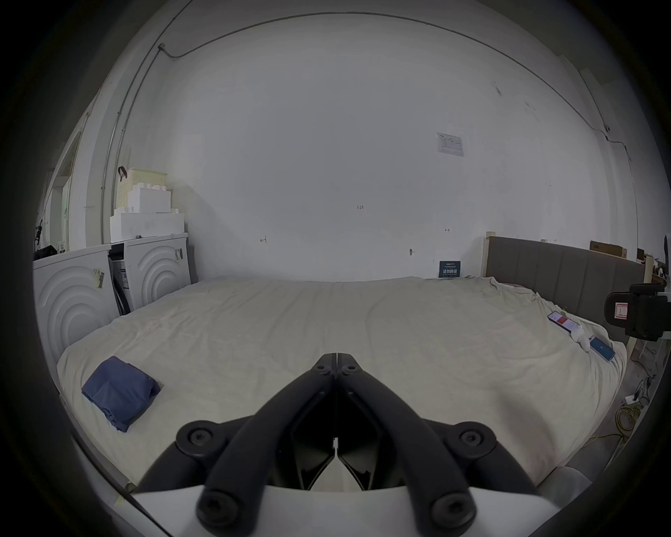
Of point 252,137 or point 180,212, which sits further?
point 180,212

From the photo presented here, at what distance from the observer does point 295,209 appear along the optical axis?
1222 millimetres

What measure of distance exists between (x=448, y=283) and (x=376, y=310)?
0.621m

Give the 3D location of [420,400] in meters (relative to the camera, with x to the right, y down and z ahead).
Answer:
(0.168, 0.260, 0.314)

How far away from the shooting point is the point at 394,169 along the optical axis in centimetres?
114.6

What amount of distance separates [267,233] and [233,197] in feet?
1.221

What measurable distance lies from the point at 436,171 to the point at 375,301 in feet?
3.250

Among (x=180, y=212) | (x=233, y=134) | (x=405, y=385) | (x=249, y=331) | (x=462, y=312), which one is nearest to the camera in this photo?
(x=405, y=385)

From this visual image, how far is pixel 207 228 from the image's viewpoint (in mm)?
1265

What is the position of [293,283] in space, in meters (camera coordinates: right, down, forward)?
(-0.254, 0.086, 1.153)

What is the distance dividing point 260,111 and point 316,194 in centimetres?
81.4

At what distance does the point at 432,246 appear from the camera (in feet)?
4.041

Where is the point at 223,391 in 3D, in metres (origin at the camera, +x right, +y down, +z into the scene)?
(-0.237, 0.257, 0.320)

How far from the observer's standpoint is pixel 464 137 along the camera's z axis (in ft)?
3.459

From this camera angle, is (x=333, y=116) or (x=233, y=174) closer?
(x=333, y=116)

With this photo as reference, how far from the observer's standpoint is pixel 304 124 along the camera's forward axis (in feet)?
3.613

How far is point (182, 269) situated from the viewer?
111.6 centimetres

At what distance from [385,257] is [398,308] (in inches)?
21.78

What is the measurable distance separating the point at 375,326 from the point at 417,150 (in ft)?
3.848

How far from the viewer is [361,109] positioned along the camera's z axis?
1.061 metres

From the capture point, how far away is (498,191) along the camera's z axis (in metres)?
1.117

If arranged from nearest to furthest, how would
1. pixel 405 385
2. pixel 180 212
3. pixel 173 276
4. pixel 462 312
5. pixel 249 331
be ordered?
pixel 405 385, pixel 249 331, pixel 462 312, pixel 173 276, pixel 180 212
